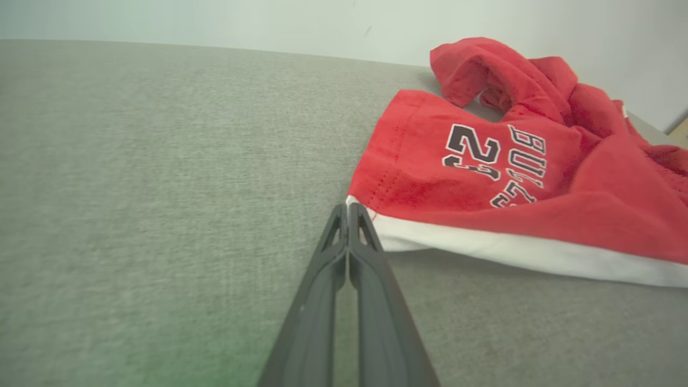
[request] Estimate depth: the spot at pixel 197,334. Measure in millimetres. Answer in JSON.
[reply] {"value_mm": 94}
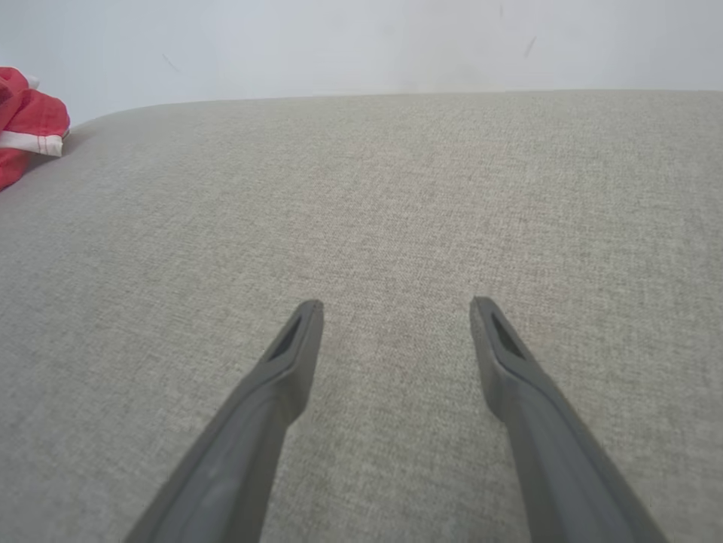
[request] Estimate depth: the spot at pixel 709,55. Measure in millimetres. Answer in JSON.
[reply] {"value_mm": 350}
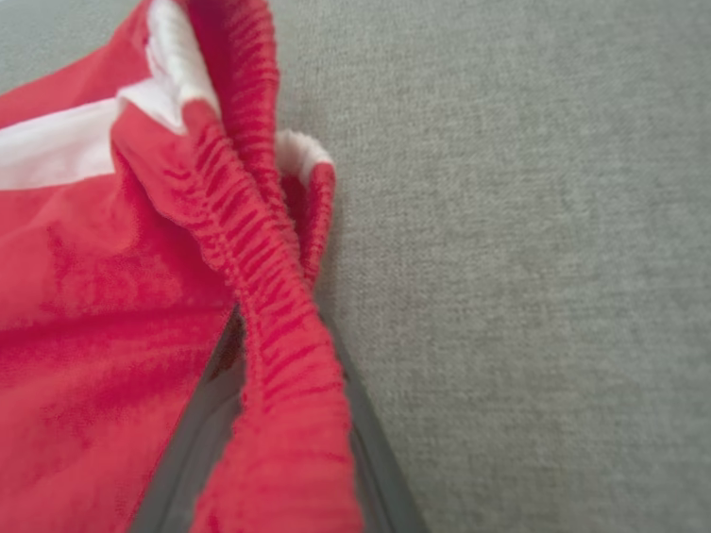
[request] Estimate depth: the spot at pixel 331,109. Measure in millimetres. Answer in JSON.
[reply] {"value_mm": 138}
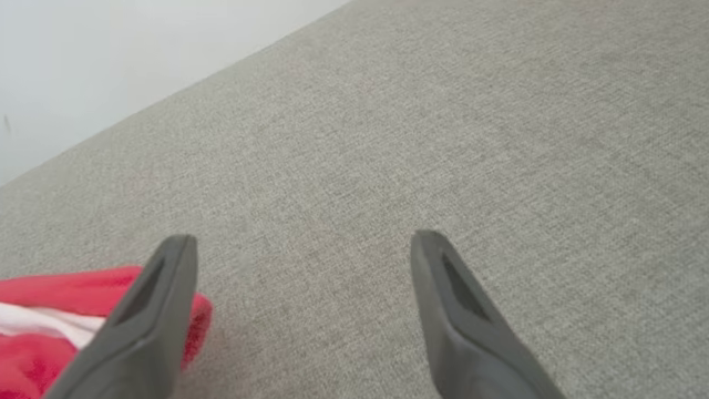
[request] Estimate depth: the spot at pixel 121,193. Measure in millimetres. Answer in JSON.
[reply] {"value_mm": 278}
